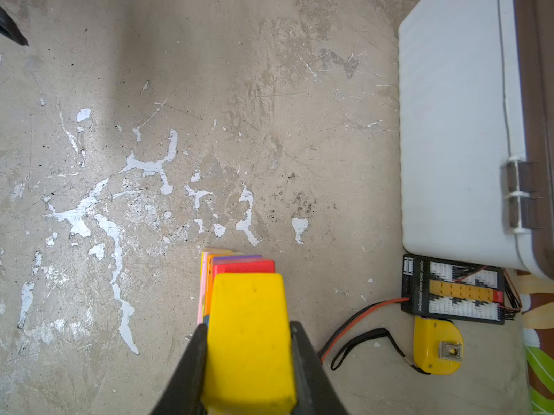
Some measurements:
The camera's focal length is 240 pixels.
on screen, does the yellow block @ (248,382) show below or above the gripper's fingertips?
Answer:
below
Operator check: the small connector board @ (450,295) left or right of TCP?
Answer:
right
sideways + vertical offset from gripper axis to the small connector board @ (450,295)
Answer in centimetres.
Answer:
right by 25.5 cm, down by 13.4 cm
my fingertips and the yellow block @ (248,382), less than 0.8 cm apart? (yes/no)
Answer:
no
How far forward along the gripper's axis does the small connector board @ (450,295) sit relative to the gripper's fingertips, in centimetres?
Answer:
14.5 cm
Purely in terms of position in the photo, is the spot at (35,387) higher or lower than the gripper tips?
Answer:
lower
